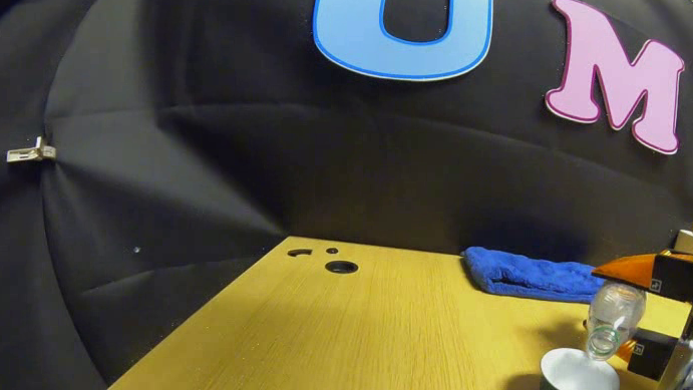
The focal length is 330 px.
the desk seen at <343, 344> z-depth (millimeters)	312
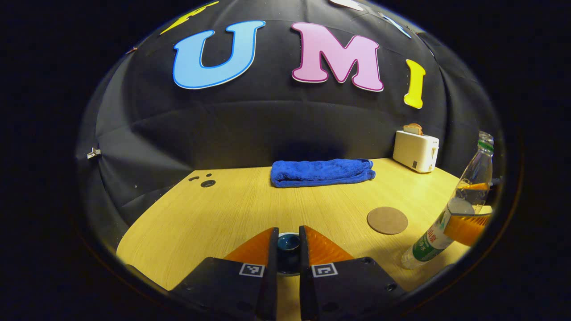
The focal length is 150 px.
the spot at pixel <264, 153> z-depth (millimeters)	538
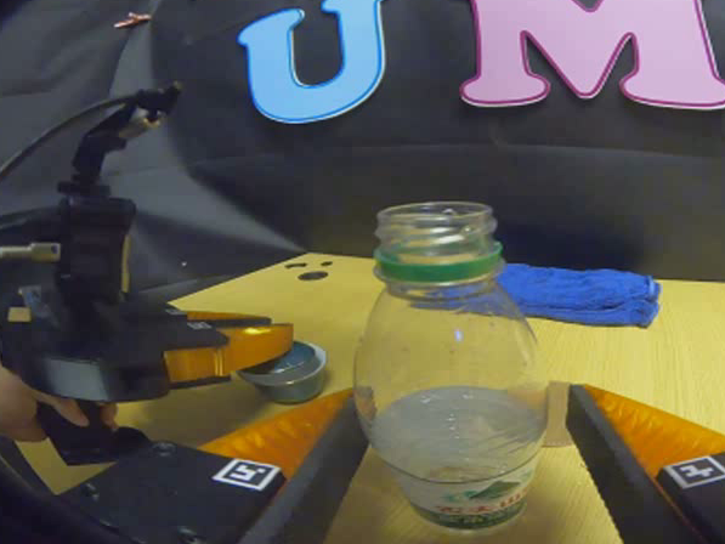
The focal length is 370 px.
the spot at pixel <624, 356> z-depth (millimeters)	303
